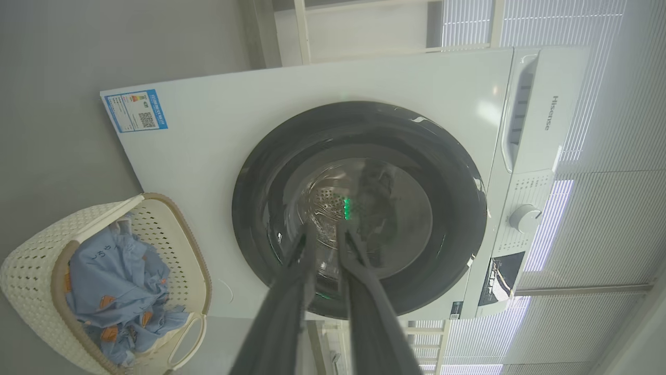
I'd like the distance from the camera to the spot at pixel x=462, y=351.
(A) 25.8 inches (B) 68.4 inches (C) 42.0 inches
(B) 68.4 inches
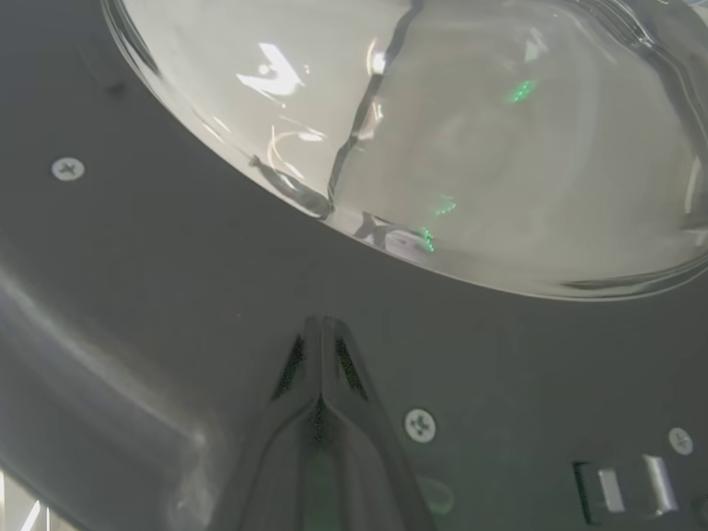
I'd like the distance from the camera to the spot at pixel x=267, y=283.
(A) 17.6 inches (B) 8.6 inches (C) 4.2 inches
(C) 4.2 inches
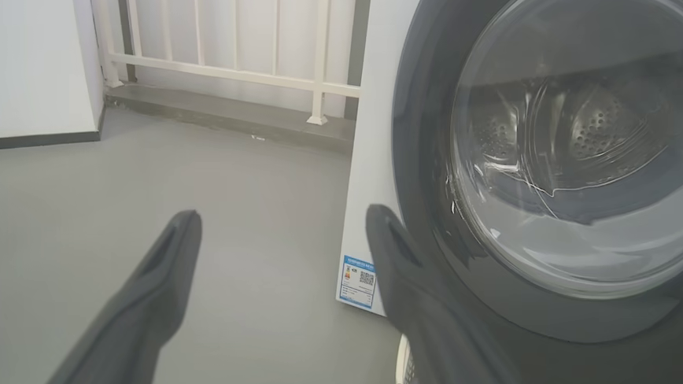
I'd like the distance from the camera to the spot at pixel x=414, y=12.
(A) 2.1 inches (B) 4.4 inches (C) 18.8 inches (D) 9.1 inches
(C) 18.8 inches
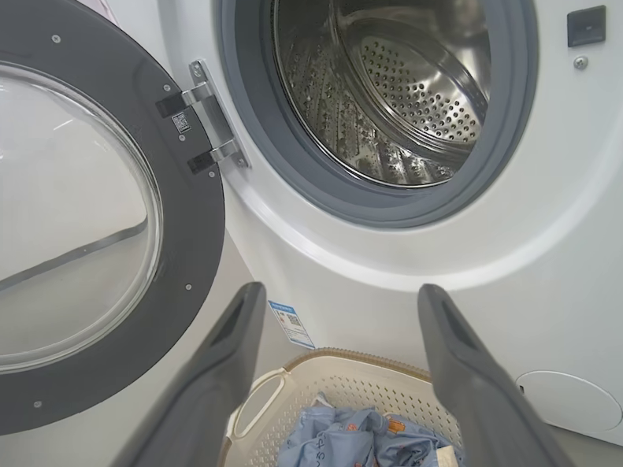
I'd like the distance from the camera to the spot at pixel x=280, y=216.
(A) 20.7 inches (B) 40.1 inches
(A) 20.7 inches
